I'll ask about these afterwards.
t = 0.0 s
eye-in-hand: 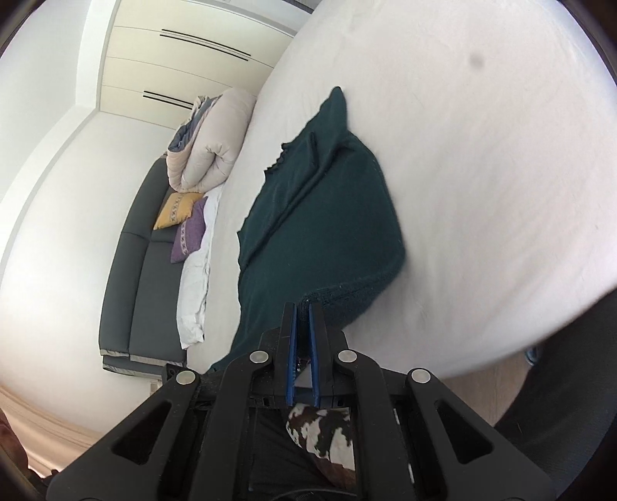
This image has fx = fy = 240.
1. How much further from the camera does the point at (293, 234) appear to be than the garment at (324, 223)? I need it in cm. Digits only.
10.1
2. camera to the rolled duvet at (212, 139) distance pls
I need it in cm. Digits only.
166.1
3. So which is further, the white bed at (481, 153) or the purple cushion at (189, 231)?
purple cushion
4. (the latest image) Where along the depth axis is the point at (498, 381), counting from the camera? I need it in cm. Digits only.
14.4
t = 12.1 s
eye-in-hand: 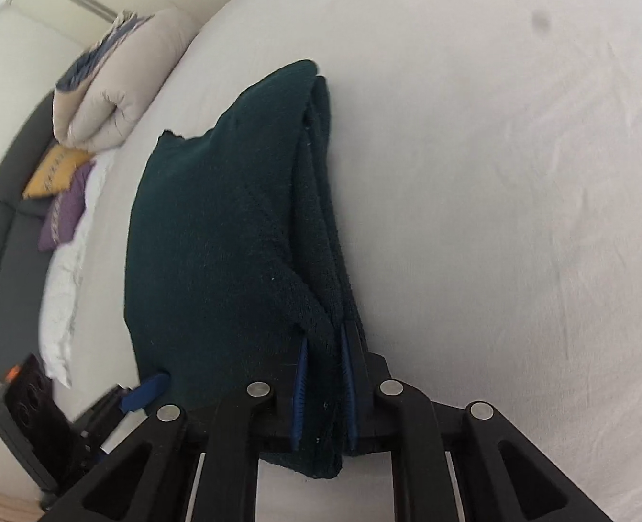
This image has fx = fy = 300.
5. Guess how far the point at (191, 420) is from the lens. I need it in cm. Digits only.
7.1
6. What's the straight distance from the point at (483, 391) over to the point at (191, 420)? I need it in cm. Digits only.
11.3
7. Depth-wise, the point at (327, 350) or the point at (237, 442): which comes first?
point at (237, 442)
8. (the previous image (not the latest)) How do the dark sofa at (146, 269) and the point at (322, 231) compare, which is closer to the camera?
point at (322, 231)
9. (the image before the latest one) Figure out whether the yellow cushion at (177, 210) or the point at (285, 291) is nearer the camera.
point at (285, 291)
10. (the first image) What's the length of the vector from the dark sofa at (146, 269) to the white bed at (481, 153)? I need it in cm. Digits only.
275.9
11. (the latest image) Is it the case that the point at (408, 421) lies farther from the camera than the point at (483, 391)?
no
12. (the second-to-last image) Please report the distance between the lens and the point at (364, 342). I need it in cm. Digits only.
28.1
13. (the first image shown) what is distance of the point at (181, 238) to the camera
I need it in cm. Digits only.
212.2
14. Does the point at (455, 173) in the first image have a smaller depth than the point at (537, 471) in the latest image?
no
